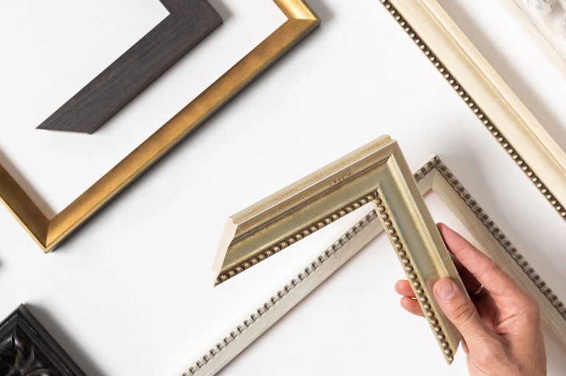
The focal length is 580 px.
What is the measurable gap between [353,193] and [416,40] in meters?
0.18

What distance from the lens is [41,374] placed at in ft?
1.90

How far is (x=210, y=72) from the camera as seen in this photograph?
561 mm

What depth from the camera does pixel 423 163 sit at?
564 mm

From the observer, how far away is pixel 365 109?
22.6 inches

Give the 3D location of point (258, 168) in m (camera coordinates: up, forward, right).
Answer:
(0.02, 0.58, -0.02)

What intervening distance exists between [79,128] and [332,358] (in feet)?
1.11

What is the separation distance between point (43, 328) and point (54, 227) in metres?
0.10

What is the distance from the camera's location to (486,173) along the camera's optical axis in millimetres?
571

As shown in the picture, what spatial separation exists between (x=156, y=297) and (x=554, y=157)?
1.35 feet

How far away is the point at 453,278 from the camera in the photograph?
482 mm

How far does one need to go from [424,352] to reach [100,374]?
1.09 ft

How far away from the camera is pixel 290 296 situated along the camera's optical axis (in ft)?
1.91

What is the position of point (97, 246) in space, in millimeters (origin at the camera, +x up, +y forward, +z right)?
(-58, 586, -183)

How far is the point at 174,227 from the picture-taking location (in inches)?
23.0

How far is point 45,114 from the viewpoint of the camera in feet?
1.87

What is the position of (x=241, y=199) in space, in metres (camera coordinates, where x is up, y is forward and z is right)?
(-0.01, 0.58, -0.04)

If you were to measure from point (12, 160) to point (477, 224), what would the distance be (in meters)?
0.45
